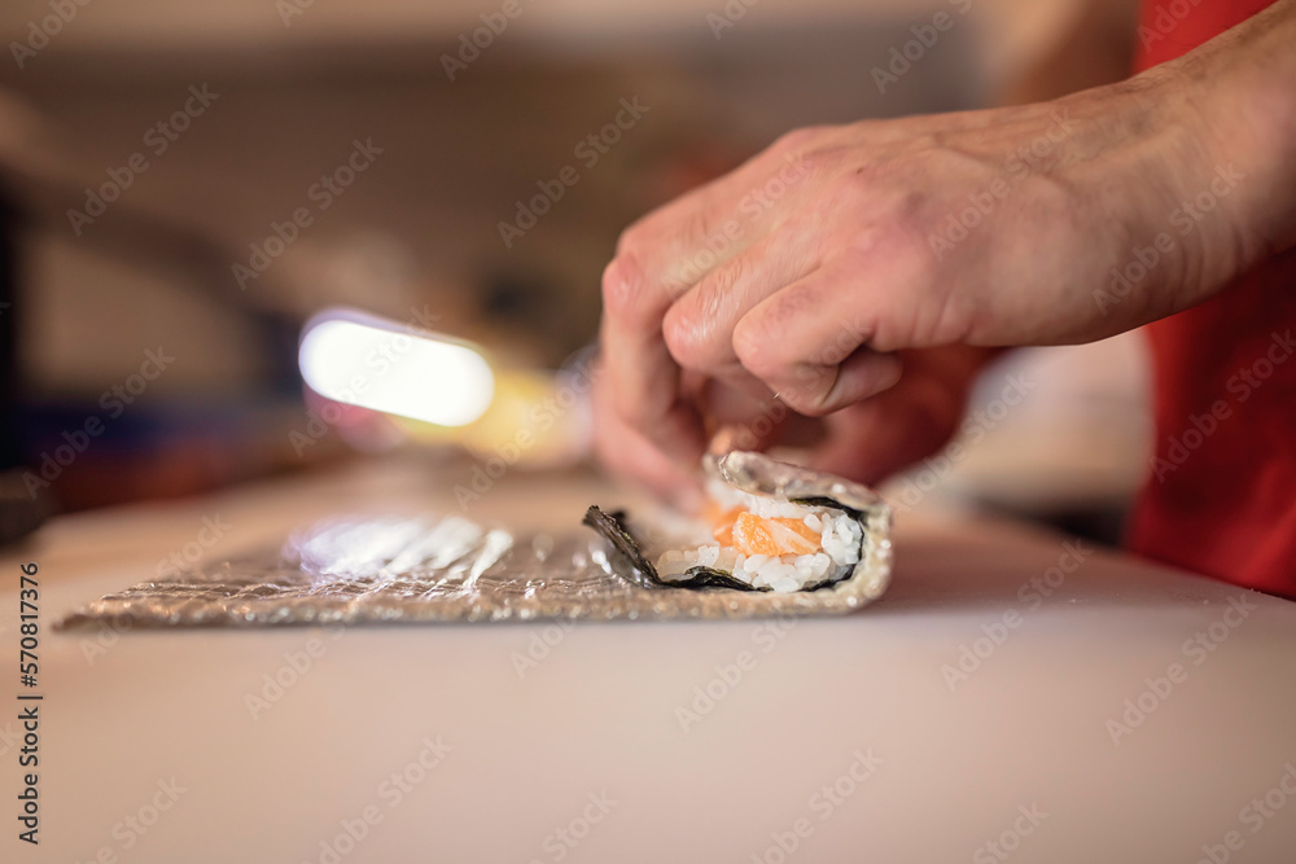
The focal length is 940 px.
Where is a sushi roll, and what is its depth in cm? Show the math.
Location: (761, 531)
Edge pixels: (587, 523), (888, 516)
Size in pixels = sqrt((888 - 587)^2 + (523 - 516)^2) = 301 px
Real size: about 7.5 cm
Depth = focal length * real size / size in pixels = 940 * 7.5 / 301 = 23.4 cm
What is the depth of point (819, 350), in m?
0.244
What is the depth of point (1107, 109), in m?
0.241
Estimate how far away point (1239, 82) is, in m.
0.229
